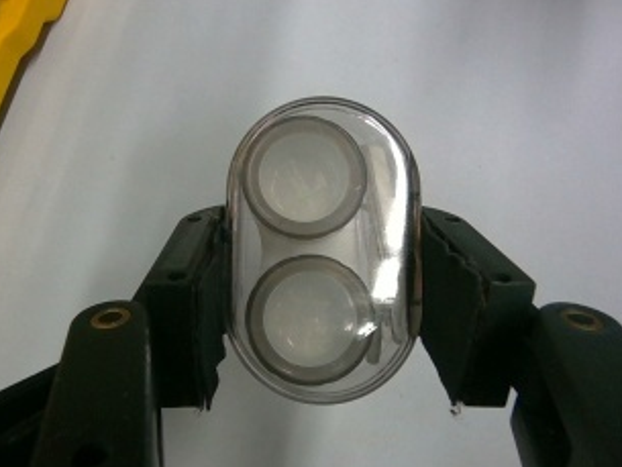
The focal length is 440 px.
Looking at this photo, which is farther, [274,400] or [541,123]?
[541,123]

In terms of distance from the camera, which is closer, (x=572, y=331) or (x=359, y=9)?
(x=572, y=331)

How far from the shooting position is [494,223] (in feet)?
0.657

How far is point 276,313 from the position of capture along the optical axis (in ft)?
0.258

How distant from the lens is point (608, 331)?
67 millimetres

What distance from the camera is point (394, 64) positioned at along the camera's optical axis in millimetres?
223

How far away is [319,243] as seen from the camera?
81mm

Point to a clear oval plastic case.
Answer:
[321, 249]

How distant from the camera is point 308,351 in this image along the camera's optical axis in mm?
78

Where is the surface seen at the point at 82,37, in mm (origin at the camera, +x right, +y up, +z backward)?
(-124, 107, -230)

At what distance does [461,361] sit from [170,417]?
0.145 m

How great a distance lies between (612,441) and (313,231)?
50 mm

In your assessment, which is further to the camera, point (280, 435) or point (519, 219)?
point (519, 219)

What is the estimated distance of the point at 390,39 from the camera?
227 mm

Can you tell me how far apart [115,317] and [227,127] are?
0.527ft

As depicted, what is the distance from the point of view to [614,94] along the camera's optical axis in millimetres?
216

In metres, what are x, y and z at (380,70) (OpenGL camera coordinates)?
(0.034, 0.081, -0.222)

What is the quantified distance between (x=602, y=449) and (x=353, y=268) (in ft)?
0.142
